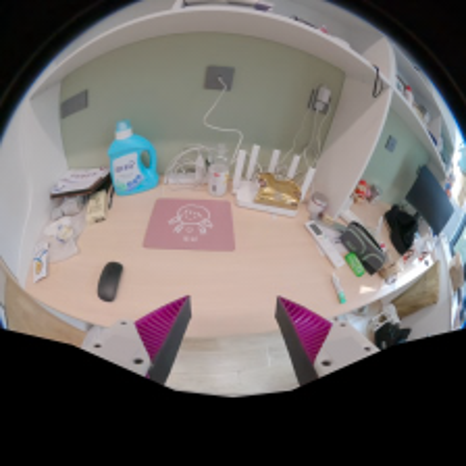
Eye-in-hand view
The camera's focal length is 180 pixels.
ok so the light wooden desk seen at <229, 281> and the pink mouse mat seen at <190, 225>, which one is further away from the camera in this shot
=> the pink mouse mat
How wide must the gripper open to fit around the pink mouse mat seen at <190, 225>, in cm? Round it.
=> 26 cm
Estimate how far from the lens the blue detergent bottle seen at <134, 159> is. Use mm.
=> 499 mm
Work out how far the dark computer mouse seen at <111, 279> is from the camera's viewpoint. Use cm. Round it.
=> 35 cm
